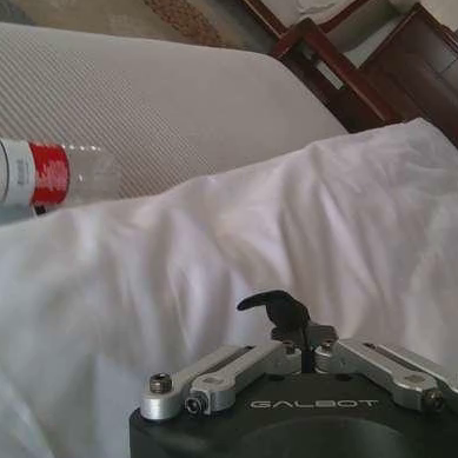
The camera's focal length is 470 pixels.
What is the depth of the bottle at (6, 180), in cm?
43.3
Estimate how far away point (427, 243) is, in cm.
67.7
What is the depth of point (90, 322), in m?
0.22
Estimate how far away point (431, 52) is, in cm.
274.9
